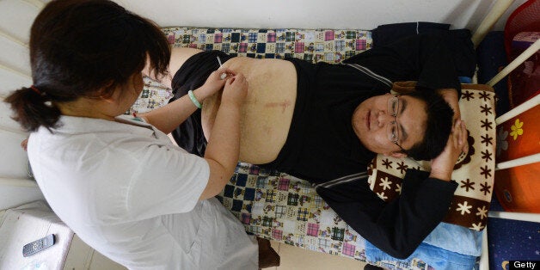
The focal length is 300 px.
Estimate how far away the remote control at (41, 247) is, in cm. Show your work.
Edge pixels: (21, 252), (56, 238)
Actual size across the view ≈ 18.8 cm
Apparent size = √((56 - 21)² + (252 - 238)²) = 38 px
Distance = focal length × actual size / apparent size = 300 × 18.8 / 38 = 148.4 cm
